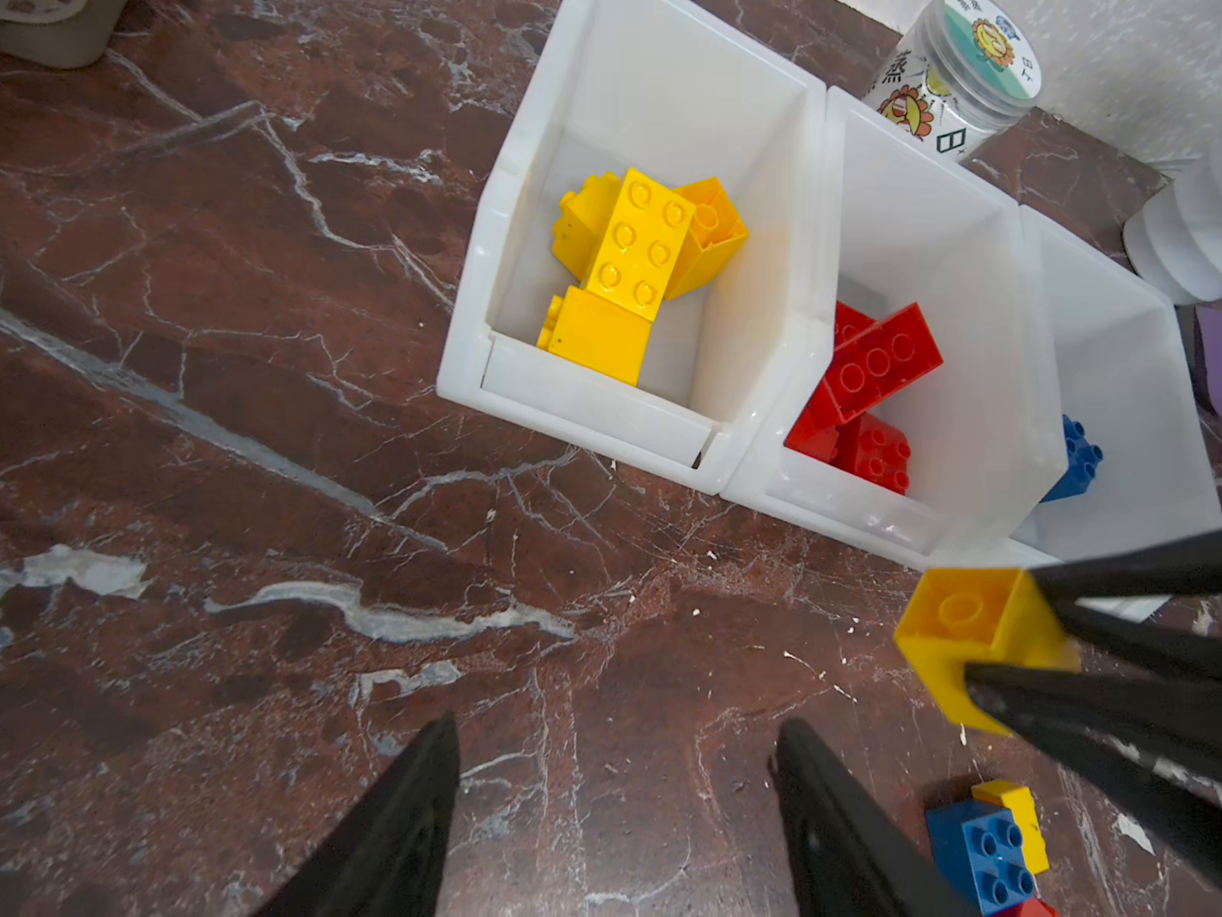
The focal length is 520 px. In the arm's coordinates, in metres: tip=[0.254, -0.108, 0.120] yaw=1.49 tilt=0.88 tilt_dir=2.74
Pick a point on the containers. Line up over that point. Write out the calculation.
Containers: pixel (829, 238)
Where the gripper would land: (509, 703)
Gap right in the image: about 0.103 m
Gap up in the image: about 0.163 m
Image right, in the arm's axes = (cos(yaw), sin(yaw)) = (cos(1.49), sin(1.49)) = (0.081, 0.997)
Image up, in the arm's axes = (-sin(yaw), cos(yaw)) = (-0.997, 0.081)
Move = gap right * image right + gap up * image up = 0.103 * (0.081, 0.997) + 0.163 * (-0.997, 0.081) = (-0.154, 0.116) m
New position = tip + move = (0.254, -0.108) + (-0.154, 0.116) = (0.100, 0.008) m
Length of the move = sqrt((-0.154)^2 + 0.116^2) = 0.193 m
Lined up before moving (within 0.02 m)? 0.193 >= 0.02, so no
